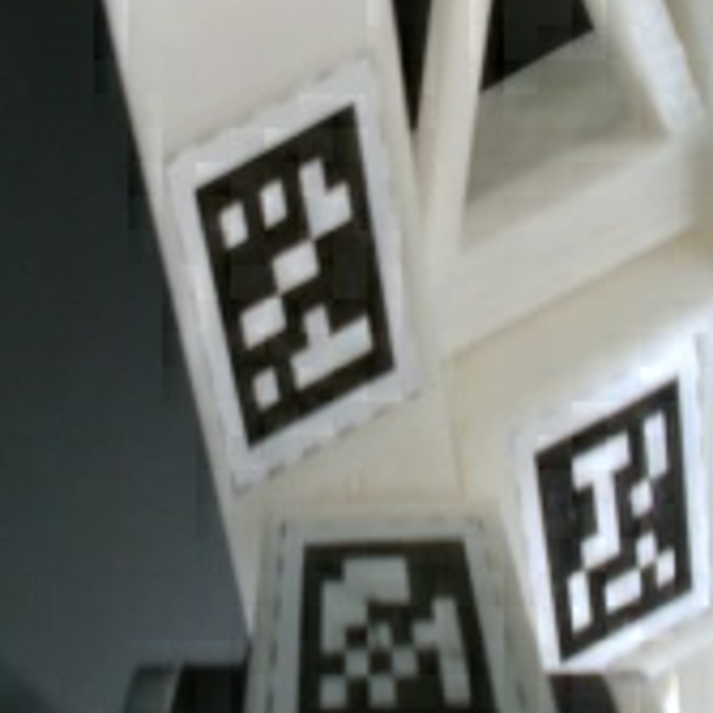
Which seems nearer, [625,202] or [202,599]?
[625,202]

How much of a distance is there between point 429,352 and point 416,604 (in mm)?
20

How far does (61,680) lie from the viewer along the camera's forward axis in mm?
201

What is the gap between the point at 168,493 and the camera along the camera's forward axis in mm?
192

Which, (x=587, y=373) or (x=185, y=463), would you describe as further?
(x=185, y=463)

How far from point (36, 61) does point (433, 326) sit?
0.127 meters

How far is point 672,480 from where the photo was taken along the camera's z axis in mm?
91

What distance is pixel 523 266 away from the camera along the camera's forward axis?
0.090 metres

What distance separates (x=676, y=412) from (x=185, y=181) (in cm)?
6.4

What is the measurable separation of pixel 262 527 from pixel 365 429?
0.015m

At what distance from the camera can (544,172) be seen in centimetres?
9.3

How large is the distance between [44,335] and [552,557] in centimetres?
14.2

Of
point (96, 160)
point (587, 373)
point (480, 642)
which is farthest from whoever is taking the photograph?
point (96, 160)

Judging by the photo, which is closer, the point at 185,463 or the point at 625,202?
the point at 625,202

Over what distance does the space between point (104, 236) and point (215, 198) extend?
111 mm

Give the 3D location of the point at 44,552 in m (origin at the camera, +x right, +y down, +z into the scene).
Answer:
(-0.089, 0.032, 0.191)

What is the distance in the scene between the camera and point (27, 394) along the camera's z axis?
0.596 feet

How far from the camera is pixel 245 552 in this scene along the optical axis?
86 millimetres

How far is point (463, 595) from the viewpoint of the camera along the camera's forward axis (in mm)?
70

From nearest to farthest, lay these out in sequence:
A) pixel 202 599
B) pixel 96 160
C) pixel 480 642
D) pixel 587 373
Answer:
pixel 480 642, pixel 587 373, pixel 96 160, pixel 202 599

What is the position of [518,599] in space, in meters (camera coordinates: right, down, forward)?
(0.017, 0.014, 0.070)

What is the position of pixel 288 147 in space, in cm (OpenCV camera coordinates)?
(-0.8, -1.3, 7.6)

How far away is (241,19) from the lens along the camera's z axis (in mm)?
73
